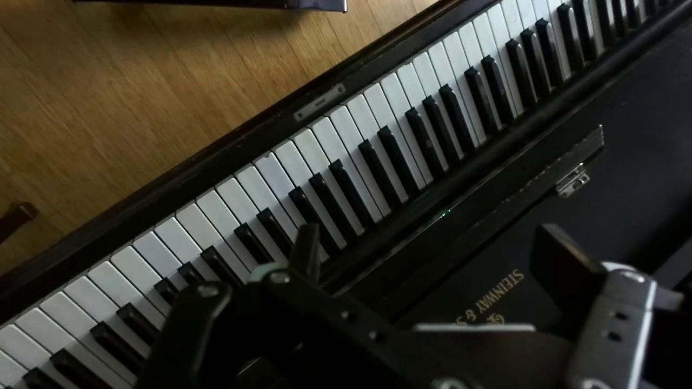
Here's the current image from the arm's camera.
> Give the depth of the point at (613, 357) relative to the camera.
7.7 centimetres
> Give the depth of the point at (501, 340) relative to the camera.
9.3 centimetres
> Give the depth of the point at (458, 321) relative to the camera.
39.7 centimetres
